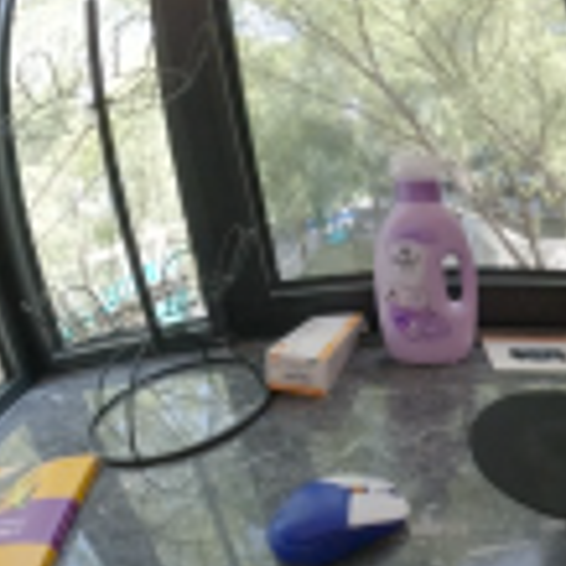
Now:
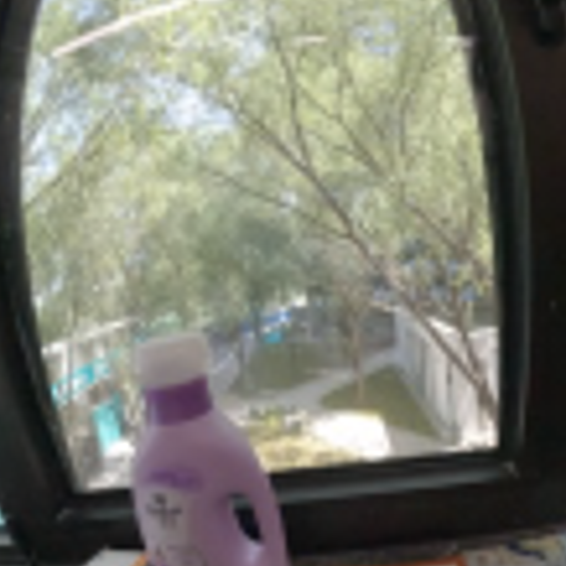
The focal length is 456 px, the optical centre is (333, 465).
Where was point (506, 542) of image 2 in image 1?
out of view
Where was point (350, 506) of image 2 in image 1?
[506, 291]
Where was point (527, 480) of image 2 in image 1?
out of view
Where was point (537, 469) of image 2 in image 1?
out of view
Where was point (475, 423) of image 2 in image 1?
out of view
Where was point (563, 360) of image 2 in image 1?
out of view
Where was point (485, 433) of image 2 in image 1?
out of view
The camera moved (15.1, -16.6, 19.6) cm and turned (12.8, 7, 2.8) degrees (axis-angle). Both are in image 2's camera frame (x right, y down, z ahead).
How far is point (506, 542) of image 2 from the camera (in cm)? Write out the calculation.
Match in image 1: out of view, so can't triangulate
Depth ≈ 48.6 cm
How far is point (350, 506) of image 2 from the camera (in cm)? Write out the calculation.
Match in image 1: (506, 291)
Lens distortion: too large to triangulate
Depth ≈ 47.4 cm
